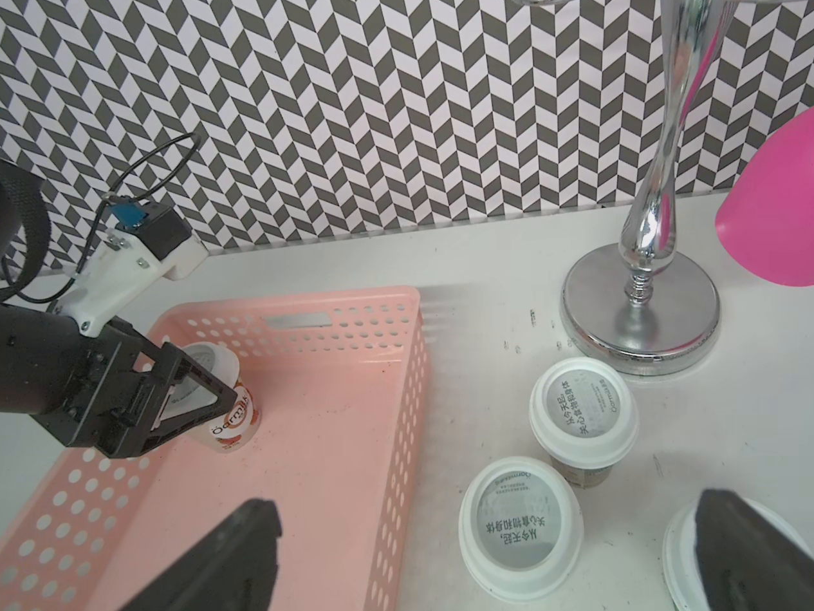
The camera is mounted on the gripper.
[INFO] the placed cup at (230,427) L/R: Left.
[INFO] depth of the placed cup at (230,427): 36.9 cm.
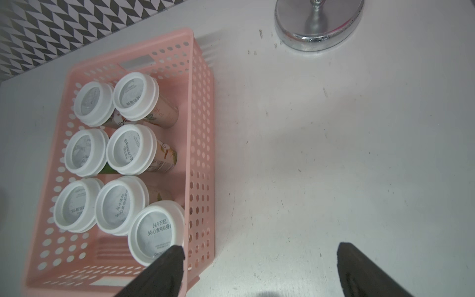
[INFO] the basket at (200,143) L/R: Left.
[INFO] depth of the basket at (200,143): 24.6 cm.
